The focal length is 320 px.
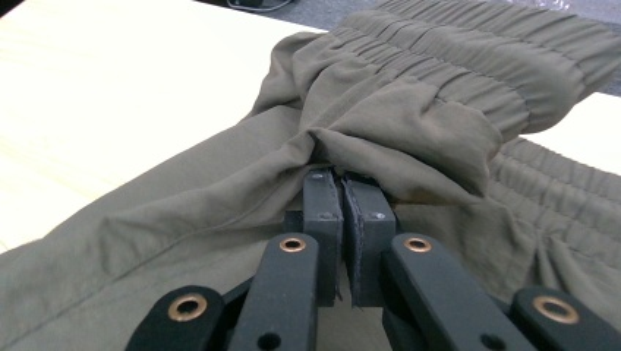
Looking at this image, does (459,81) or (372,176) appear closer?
(372,176)

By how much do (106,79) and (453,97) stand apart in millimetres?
289

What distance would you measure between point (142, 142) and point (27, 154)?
0.321 ft

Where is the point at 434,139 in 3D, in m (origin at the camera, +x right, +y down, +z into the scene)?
(0.038, -0.011, 0.098)

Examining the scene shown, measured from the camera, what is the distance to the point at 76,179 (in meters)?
0.230

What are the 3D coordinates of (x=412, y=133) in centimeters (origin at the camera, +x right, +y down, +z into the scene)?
(3.2, -1.3, 10.1)

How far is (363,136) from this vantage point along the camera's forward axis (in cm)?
10.7

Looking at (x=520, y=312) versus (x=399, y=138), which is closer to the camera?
(x=520, y=312)

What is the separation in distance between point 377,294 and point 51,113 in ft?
1.025

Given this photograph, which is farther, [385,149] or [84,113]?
[84,113]

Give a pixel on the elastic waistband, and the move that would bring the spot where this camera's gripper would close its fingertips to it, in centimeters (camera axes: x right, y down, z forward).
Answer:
[470, 66], offset (5.5, -5.0, 1.3)

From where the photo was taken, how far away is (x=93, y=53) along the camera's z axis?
0.988 ft

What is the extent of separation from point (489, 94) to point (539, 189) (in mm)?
94

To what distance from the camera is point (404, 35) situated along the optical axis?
14.8cm

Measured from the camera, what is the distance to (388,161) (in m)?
0.097

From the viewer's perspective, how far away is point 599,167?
0.590ft

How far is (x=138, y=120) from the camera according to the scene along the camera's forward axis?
0.819ft

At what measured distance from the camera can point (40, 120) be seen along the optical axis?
0.265 metres
